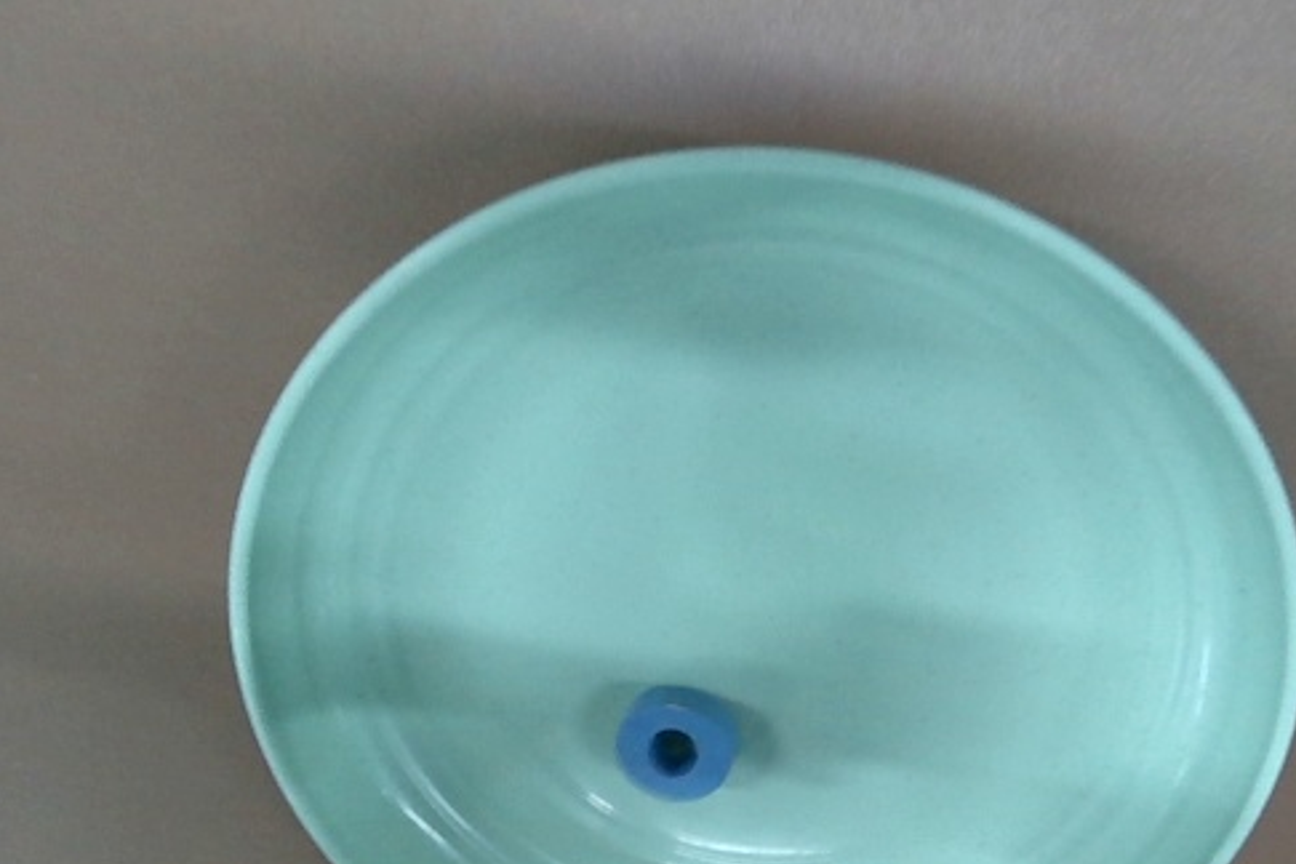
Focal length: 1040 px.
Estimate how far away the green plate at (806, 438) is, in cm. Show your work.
Physical size: about 19.1 cm
Edge pixels: (263, 741), (1271, 465)
Size in pixels = sqrt((1271 - 263)^2 + (741 - 465)^2) = 1045 px
Distance = focal length * physical size / size in pixels = 1040 * 19.1 / 1045 = 19.0 cm
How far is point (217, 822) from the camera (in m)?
0.246
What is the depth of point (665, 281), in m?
0.176
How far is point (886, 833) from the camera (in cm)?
23.0
